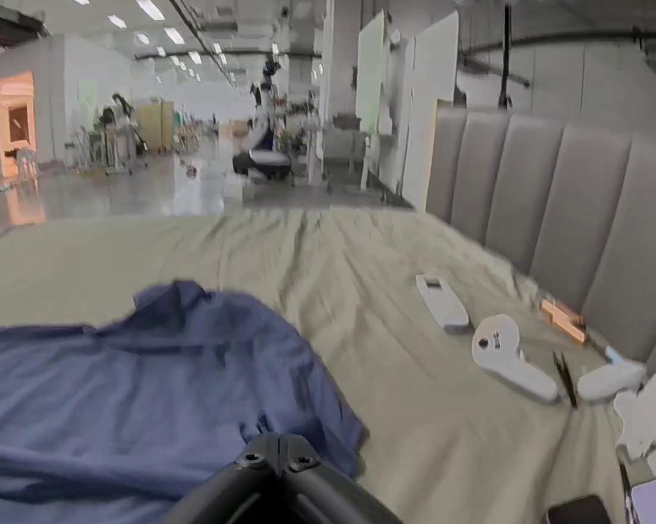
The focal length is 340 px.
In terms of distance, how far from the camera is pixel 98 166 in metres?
4.89

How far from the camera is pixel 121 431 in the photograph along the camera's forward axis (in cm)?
23.7

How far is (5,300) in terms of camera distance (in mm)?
382

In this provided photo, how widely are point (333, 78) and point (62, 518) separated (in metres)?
5.99

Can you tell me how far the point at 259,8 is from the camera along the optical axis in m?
5.83

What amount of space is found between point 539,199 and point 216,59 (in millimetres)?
7255

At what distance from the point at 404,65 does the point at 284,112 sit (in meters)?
1.50

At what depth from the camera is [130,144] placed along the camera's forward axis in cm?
520.8

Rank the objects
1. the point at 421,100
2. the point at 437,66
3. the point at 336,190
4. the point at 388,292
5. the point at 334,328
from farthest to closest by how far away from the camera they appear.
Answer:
1. the point at 336,190
2. the point at 421,100
3. the point at 437,66
4. the point at 388,292
5. the point at 334,328

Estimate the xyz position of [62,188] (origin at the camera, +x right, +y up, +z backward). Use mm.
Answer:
(-3704, 1160, -3740)

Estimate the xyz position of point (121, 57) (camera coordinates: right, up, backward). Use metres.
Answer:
(-4.315, 4.678, -5.639)

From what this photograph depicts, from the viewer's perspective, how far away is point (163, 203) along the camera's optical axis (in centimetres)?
298.7

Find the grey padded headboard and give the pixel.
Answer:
[637,238]

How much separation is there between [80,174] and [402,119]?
16.647 ft

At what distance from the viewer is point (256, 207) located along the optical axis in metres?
2.89

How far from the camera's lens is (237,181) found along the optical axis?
3082 millimetres

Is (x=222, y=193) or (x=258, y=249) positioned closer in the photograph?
(x=258, y=249)

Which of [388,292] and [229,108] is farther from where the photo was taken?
[229,108]
